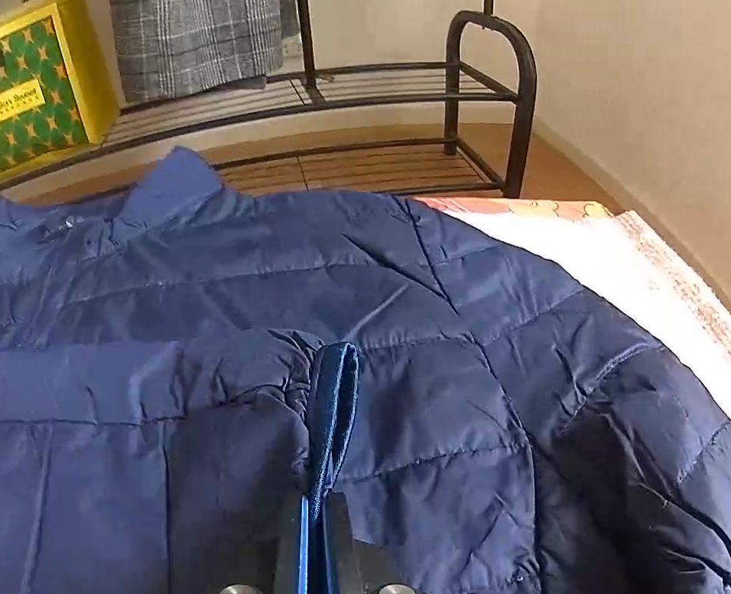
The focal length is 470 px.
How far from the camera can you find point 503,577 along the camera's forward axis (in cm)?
13.3

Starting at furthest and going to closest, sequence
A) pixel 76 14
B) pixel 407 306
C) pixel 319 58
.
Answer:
pixel 319 58
pixel 76 14
pixel 407 306

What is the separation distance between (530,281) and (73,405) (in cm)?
23.9

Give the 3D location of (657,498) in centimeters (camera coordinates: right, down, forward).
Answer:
(9.8, 5.9, 12.2)

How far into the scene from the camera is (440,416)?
0.185m

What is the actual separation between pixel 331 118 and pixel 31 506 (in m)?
1.149

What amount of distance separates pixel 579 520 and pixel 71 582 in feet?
0.604

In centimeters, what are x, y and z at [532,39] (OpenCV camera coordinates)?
(50.8, -77.8, 119.5)

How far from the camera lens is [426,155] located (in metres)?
1.089

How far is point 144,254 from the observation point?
0.842 feet

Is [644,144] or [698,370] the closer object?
[698,370]

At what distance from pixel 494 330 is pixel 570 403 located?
53 mm

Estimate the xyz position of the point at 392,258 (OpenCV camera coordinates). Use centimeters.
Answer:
(1.5, -2.1, 25.7)

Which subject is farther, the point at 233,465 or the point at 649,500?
the point at 233,465

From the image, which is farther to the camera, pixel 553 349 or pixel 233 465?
pixel 553 349

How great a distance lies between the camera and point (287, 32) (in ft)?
2.331

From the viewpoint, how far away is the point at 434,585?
0.133 m

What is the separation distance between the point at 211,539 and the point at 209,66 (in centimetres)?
62.7

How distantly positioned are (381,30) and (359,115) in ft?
0.820

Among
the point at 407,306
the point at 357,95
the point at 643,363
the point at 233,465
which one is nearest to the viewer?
the point at 233,465

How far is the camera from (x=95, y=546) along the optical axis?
0.437 feet

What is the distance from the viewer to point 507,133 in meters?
1.265

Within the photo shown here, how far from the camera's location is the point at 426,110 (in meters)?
1.188
